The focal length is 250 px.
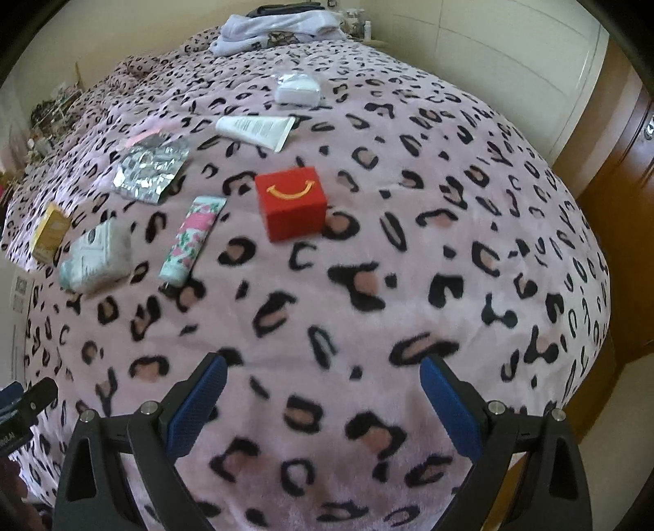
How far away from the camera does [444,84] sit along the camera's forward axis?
0.35m

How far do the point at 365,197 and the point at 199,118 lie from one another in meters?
0.30

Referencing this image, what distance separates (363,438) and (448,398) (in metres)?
0.09

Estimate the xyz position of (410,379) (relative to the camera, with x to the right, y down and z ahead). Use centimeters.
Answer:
(6.0, 6.6, 15.4)

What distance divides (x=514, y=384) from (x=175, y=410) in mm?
217

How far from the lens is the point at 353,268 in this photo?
19.5cm

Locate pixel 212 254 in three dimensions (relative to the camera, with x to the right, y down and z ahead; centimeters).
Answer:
(-9.7, -2.5, 20.8)

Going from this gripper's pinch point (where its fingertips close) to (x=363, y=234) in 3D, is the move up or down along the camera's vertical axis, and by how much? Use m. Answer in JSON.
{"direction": "up", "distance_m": 0.077}

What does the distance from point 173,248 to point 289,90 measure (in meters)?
0.25

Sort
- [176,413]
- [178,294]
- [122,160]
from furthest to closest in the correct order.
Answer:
[122,160] > [178,294] > [176,413]

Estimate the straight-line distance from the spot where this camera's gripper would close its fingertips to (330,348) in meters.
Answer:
0.04

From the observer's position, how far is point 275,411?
0.15 meters

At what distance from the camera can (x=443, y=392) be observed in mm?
83

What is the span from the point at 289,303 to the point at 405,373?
0.10m

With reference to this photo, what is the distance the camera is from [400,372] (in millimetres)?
157

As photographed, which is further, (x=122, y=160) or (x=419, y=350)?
(x=122, y=160)

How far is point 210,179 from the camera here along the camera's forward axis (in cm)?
24.0

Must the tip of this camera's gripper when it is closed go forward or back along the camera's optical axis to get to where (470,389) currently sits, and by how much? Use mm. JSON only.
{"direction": "back", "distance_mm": 53}

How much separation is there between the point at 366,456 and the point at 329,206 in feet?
0.68

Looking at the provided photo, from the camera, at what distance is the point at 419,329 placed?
0.17m

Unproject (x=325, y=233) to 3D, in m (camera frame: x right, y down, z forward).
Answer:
(0.003, -0.042, 0.210)

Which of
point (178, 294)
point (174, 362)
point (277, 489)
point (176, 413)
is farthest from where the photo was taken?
point (178, 294)

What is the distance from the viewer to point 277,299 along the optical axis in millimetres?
183

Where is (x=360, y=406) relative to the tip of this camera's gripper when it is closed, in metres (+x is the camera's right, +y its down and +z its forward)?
(0.024, 0.045, 0.020)

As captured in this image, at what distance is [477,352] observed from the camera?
15.7cm

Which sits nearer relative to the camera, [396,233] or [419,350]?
[419,350]

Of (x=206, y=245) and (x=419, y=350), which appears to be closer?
(x=419, y=350)
